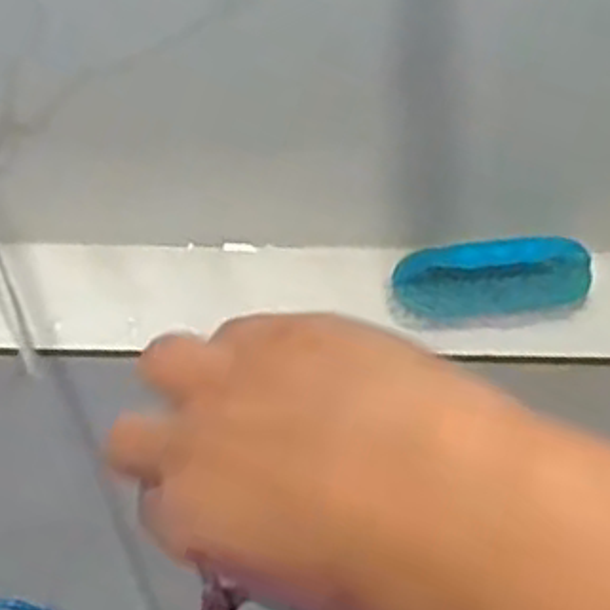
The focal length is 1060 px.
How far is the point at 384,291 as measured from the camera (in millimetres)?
659

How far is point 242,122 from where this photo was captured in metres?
0.67

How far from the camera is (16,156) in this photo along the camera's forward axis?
2.066ft

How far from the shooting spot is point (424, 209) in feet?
2.17

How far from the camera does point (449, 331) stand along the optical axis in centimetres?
65.0

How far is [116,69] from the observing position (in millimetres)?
595

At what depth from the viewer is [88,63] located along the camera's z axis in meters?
0.59

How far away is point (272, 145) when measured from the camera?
26.99 inches

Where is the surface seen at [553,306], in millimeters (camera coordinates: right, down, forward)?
(154, 0, 658)

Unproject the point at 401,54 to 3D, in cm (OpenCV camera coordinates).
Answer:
(5.3, -13.8, 57.3)

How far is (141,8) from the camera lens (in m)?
0.57

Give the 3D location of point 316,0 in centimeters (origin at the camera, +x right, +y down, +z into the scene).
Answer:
(0.6, -15.8, 54.0)
